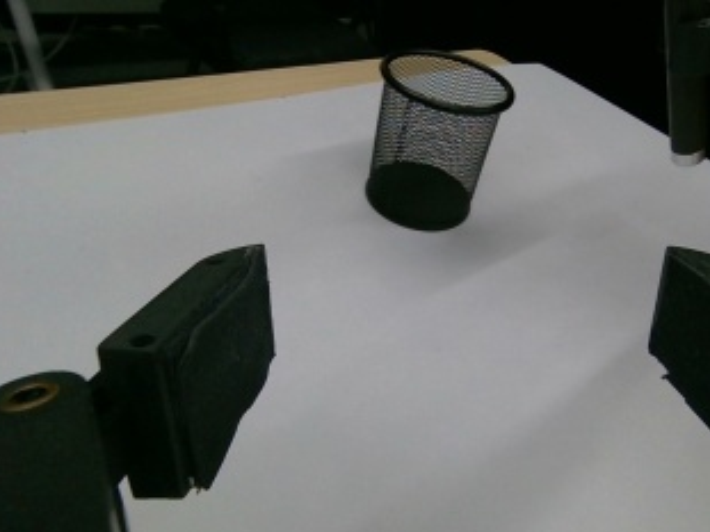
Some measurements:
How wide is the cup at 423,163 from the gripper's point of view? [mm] approx. 77 mm
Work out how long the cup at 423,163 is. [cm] approx. 12.6 cm
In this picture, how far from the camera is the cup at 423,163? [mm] approx. 326 mm
